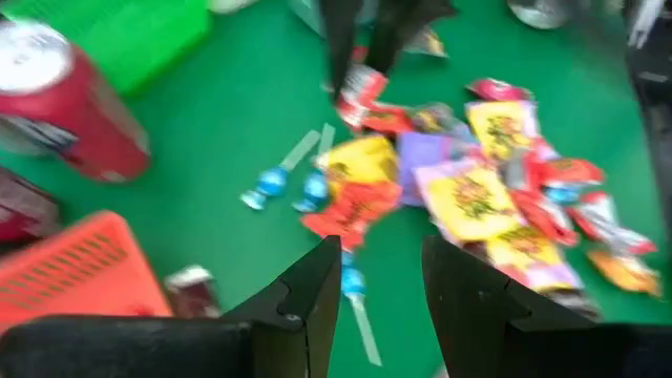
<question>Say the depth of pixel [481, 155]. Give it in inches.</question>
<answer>About 12.3 inches from the camera.</answer>
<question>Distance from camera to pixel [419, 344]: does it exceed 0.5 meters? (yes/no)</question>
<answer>No</answer>
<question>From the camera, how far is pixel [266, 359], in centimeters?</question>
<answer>Around 3.8 centimeters.</answer>
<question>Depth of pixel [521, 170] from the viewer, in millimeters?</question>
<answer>Close to 315 millimeters.</answer>
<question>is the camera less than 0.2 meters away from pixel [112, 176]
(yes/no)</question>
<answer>No</answer>
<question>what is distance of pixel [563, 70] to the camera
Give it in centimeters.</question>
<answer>41.6 centimeters or so.</answer>
